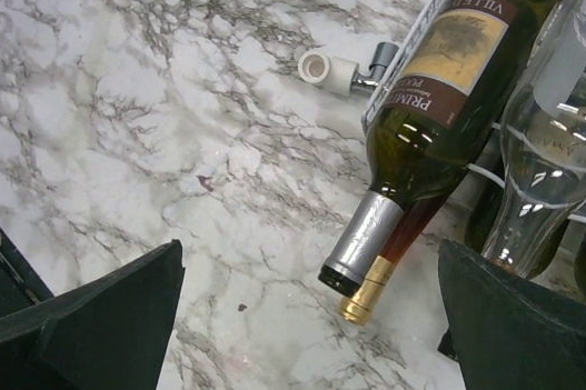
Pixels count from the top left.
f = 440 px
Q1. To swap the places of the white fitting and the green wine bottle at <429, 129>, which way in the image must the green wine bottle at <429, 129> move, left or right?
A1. Left.

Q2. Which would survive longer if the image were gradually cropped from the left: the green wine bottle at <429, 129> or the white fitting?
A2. The green wine bottle.

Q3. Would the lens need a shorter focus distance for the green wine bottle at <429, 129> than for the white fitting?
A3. Yes.

